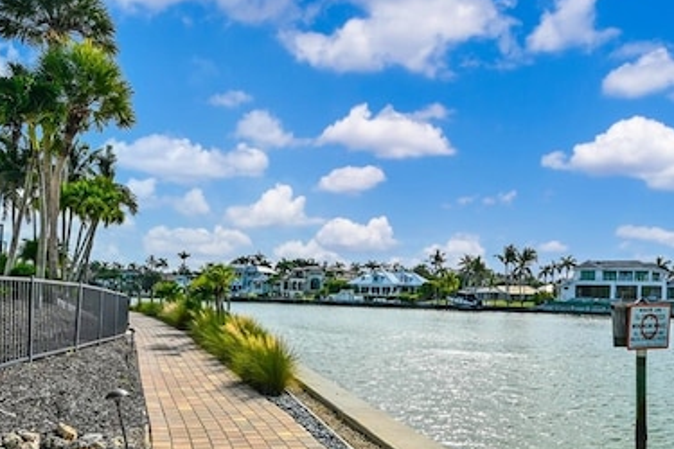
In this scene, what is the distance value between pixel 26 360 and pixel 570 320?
5540cm

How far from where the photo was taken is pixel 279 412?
7792mm

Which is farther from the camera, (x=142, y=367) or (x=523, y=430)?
(x=142, y=367)

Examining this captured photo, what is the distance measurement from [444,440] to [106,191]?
76.3 ft

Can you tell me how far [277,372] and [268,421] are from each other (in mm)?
1755

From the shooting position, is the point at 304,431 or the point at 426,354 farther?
the point at 426,354

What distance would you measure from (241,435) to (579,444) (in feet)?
14.2

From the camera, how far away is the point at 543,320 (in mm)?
57487

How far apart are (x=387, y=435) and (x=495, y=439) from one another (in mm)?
2445

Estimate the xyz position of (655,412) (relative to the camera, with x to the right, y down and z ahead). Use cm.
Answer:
(510, 301, 1131)

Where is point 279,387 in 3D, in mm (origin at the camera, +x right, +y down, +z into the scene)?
(-728, 2061, 8929)

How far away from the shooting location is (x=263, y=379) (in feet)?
29.4

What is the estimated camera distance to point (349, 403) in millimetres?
8446

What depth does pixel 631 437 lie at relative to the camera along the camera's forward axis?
8963 millimetres

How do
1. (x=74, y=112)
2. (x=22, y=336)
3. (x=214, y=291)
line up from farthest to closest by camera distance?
(x=214, y=291) > (x=74, y=112) > (x=22, y=336)

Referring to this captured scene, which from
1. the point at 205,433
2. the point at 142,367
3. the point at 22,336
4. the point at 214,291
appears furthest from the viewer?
the point at 214,291

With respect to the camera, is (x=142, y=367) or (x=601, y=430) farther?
(x=142, y=367)

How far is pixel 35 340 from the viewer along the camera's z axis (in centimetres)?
915

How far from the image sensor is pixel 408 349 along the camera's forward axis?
2238 cm

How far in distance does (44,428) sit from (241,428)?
5.82 ft

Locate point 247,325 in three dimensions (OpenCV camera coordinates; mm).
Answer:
(-1798, 2036, 14107)

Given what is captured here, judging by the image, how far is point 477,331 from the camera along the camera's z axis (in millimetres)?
36708

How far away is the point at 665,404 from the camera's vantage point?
1221cm
